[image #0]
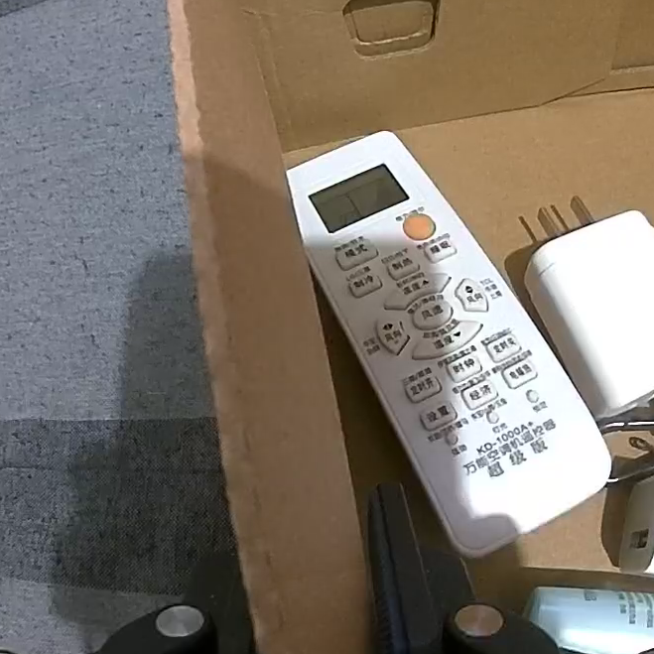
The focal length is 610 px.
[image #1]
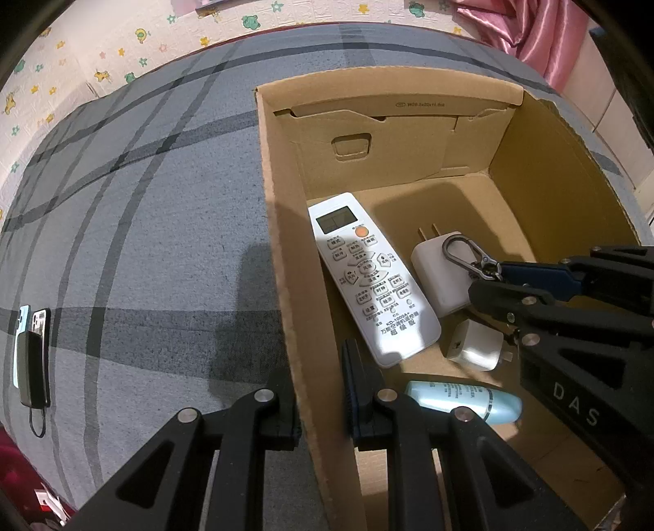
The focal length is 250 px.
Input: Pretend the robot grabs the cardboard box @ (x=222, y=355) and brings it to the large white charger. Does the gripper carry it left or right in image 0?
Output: right
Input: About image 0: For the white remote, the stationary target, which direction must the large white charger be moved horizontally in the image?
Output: left
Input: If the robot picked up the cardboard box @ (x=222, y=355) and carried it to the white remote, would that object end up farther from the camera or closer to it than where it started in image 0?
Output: farther
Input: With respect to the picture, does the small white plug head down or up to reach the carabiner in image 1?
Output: up
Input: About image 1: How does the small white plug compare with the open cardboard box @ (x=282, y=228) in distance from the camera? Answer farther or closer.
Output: farther
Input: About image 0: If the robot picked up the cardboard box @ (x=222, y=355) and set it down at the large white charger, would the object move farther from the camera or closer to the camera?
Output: farther
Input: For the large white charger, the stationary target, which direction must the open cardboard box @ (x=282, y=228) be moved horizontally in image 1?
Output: right
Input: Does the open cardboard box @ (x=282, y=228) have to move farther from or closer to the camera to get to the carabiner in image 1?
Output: farther
